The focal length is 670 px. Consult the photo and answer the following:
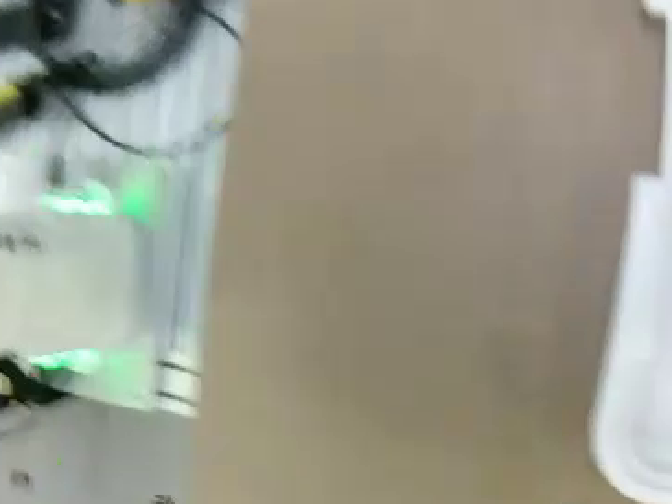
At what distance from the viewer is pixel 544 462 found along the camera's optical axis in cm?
37.4

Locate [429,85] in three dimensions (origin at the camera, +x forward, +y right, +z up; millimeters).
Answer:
(398, 57, 103)

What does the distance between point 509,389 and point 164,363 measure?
0.36 metres

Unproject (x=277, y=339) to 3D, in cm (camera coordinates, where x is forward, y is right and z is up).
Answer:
(42.5, -3.8, -5.6)

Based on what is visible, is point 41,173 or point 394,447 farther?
point 41,173

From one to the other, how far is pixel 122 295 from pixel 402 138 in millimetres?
312

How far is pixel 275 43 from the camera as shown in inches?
16.88

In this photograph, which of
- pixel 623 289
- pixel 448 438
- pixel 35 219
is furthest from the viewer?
pixel 35 219

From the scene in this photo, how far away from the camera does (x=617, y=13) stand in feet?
1.19

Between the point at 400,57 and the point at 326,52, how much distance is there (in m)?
0.05

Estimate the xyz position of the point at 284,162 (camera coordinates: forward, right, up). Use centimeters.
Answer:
(42.5, -3.3, 5.8)

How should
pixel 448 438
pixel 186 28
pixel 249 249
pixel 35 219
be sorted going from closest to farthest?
pixel 448 438
pixel 249 249
pixel 35 219
pixel 186 28

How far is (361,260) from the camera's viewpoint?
0.41m

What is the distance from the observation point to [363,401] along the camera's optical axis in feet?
1.34

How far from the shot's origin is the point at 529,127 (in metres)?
0.38

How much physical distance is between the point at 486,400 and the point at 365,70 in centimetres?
21.6

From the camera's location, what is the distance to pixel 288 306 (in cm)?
42.3

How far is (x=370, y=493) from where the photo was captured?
0.41 m

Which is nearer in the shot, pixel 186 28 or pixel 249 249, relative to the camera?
pixel 249 249

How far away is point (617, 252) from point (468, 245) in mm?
89

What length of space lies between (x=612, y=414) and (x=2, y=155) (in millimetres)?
641

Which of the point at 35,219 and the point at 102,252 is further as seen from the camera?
the point at 102,252

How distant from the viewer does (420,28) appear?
1.314ft
